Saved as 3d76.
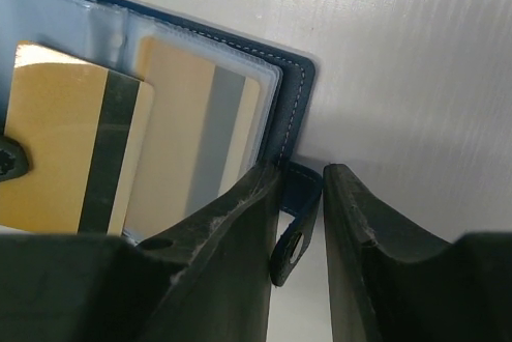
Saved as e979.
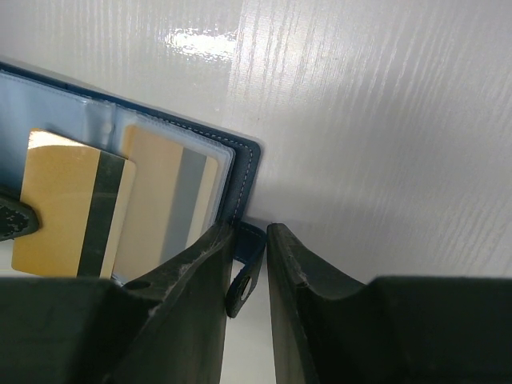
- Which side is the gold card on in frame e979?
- left
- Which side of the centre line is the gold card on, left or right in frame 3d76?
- left
